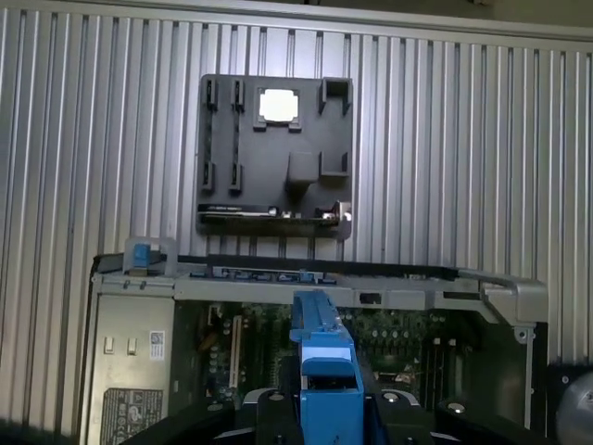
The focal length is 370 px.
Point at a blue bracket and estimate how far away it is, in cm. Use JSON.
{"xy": [332, 408], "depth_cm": 10.1}
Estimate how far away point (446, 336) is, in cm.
47.4
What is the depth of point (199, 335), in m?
0.421
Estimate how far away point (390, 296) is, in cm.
32.6
